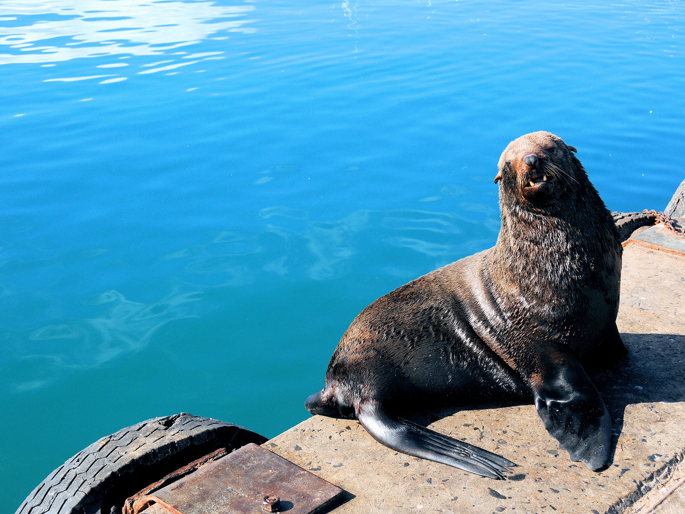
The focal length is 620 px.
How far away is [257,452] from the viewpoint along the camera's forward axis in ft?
9.32

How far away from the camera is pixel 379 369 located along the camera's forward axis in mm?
3282

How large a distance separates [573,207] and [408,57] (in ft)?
47.0

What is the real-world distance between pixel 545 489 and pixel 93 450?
209 cm

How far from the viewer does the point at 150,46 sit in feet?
63.3

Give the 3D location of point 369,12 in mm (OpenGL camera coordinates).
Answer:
(1097, 9781, -24817)

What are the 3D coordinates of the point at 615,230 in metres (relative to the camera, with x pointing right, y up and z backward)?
(1.43, 0.14, -3.24)

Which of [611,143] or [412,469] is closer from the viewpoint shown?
[412,469]

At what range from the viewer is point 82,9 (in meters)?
26.4

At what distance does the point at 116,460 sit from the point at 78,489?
20cm

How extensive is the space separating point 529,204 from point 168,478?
7.19ft

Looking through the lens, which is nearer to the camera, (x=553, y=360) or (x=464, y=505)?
(x=464, y=505)

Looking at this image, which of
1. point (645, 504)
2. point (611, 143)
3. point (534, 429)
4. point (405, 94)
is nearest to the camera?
point (645, 504)

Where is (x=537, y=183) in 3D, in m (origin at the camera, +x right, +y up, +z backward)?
(0.97, 0.36, -3.10)

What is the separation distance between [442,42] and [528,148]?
54.0 ft

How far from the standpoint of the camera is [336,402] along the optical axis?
10.9 ft

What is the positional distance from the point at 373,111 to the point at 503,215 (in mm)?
9555

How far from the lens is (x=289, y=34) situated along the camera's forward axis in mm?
20150

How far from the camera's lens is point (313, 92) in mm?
13888

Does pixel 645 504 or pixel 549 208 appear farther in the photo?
pixel 549 208

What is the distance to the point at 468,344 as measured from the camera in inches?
131

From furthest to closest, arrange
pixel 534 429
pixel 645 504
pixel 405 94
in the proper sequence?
pixel 405 94 > pixel 534 429 > pixel 645 504

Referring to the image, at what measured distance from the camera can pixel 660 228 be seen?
16.7ft
